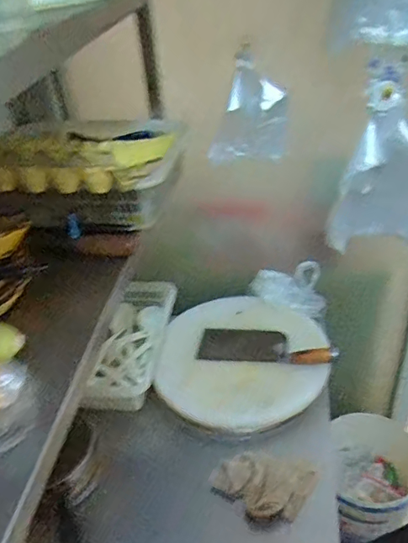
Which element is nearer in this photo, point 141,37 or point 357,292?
point 141,37

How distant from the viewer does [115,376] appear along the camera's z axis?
102.2 cm

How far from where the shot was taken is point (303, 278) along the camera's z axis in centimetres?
116.5

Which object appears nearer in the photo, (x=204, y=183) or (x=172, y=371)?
(x=172, y=371)

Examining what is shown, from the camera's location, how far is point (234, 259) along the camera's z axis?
123.9cm

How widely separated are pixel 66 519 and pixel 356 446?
103.5 centimetres

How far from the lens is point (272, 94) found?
0.921 m

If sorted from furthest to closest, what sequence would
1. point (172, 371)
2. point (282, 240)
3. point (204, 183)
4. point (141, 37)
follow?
1. point (282, 240)
2. point (204, 183)
3. point (172, 371)
4. point (141, 37)

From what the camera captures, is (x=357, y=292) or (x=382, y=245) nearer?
(x=382, y=245)

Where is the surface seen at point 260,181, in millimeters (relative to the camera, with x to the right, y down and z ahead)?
(125, -196, 1078)

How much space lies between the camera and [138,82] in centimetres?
91.5

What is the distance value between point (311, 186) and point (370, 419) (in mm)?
776

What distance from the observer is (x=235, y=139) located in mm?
984

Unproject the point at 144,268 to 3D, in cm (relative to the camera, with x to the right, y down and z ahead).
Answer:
(-14.8, -0.6, 119.6)

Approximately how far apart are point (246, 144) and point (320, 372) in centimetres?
48.8

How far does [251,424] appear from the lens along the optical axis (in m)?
0.915

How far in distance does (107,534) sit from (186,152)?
74.2cm

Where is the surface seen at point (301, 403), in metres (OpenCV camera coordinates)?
(0.195, 0.263, 0.940)

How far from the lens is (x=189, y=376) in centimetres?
97.8

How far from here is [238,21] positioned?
0.909m

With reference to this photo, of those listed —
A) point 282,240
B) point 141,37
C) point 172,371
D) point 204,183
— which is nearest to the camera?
point 141,37

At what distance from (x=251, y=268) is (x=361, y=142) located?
0.424m

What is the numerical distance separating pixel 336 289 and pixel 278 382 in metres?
0.361
